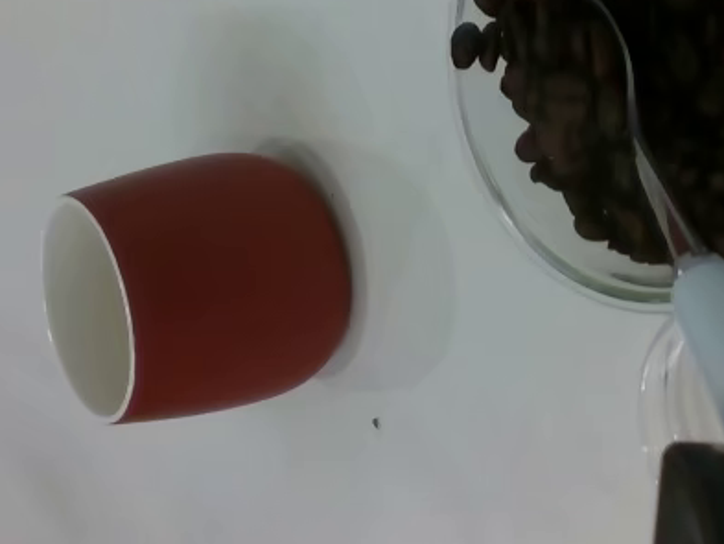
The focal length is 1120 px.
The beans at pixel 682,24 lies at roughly 19.7cm from the camera.
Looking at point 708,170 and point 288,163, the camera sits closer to point 708,170.
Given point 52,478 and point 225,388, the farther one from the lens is point 52,478.
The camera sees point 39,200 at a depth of 64.8cm.
